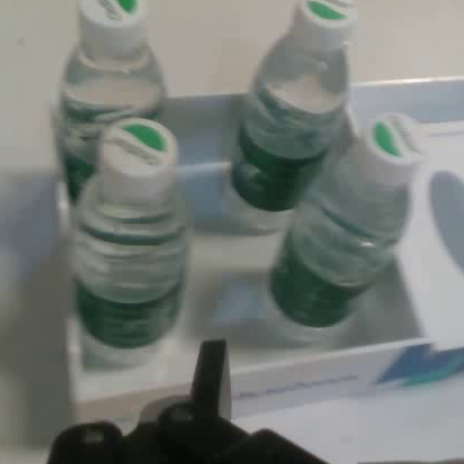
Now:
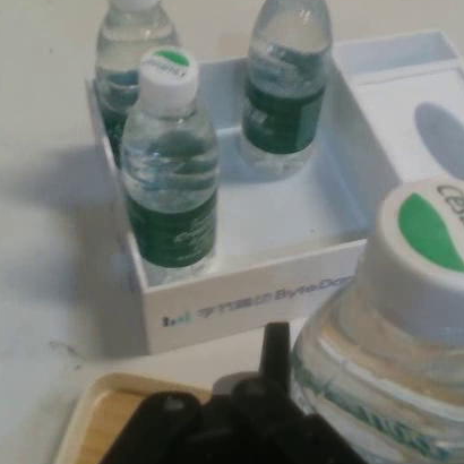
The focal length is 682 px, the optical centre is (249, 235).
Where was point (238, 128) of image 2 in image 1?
[224, 166]
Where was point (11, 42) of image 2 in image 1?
out of view
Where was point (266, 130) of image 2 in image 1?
[255, 186]
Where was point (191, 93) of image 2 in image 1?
[164, 183]
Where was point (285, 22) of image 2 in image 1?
[293, 75]
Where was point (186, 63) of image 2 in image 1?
[161, 147]
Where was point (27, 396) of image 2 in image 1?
out of view
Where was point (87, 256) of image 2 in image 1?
[29, 311]
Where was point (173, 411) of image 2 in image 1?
on the gripper
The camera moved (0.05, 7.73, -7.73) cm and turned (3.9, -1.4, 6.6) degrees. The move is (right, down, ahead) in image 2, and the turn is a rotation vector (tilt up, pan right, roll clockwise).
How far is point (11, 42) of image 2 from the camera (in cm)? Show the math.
Same point in image 1: out of view, so can't triangulate
Estimated depth ~ 64.7 cm
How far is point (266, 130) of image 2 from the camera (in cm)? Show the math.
Same point in image 1: (255, 186)
Lens distortion: small
With the camera's turn undone = (255, 186) rotated by (-3.9, 1.4, -6.6) degrees = (269, 231)
Parallax in y = 231 - 130 = 101 px
Pixels from centre = 231 - 235 = -4 px
Depth = (focal length * move down - pixels from centre * move ahead) / parallax = (682 * 7.73 - (-4) * (-7.73)) / 101 = (5271.86 - 30.92) / 101 = 5240.94 / 101 = 51.9 cm
